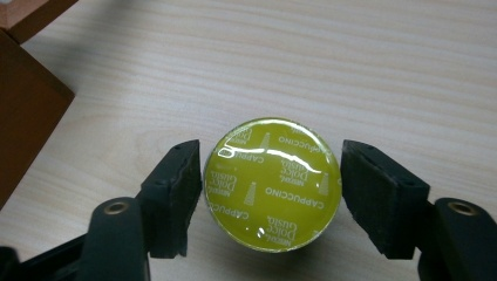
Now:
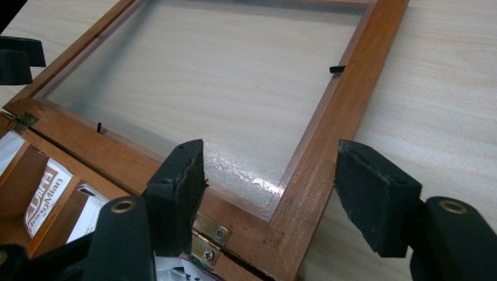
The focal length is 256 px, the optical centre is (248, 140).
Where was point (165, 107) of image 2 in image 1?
out of view
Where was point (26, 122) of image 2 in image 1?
out of view
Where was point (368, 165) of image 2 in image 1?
on the gripper
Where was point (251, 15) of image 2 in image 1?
out of view
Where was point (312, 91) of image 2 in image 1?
out of view
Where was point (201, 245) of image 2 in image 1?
out of view
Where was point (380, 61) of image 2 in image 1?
out of view
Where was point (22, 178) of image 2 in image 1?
out of view
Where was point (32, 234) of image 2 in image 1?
out of view
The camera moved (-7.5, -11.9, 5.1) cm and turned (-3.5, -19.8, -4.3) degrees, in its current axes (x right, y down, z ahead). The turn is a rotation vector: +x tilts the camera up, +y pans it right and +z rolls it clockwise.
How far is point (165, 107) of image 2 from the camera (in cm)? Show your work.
Match in image 1: out of view, so can't triangulate
Depth: about 21.3 cm
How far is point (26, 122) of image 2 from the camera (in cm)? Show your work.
Match in image 1: out of view, so can't triangulate
Depth: about 18.6 cm
